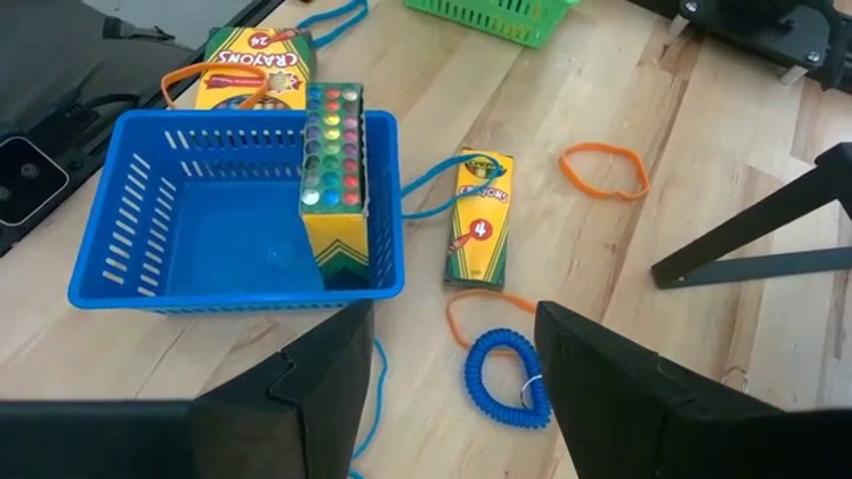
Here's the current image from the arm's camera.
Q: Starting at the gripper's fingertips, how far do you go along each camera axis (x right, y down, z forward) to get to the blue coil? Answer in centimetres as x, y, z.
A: 3.5, 3.7, 13.9
